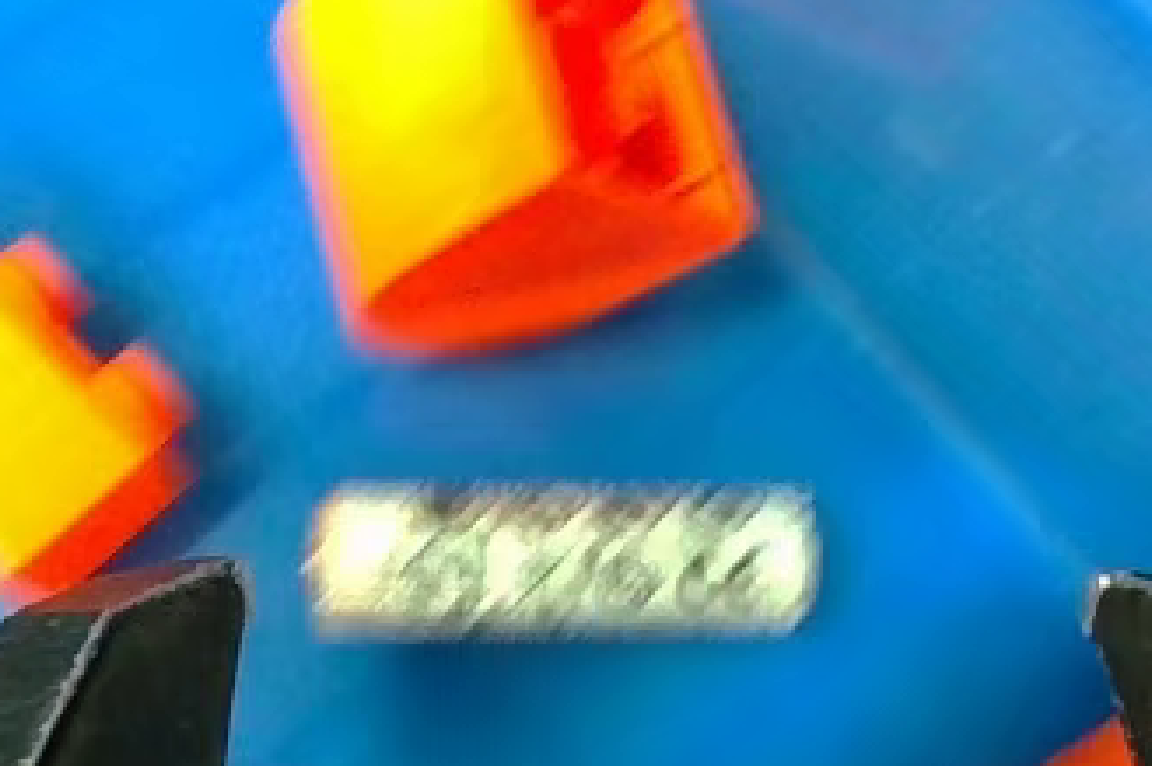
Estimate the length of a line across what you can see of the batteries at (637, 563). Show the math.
True size ≈ 5.1 cm
Edges: (306, 563), (821, 563)
Size in the image = 821 − 306 = 515 px
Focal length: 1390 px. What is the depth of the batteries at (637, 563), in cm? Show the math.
Depth = focal length × true size ÷ size in the image = 1390 × 5.1 ÷ 515 = 13.8 cm
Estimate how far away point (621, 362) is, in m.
0.147
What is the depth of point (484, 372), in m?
0.145
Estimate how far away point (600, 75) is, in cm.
12.7
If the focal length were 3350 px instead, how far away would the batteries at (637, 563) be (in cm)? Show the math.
Depth = focal length × true size ÷ size in the image = 3350 × 5.1 ÷ 515 = 33.2 cm
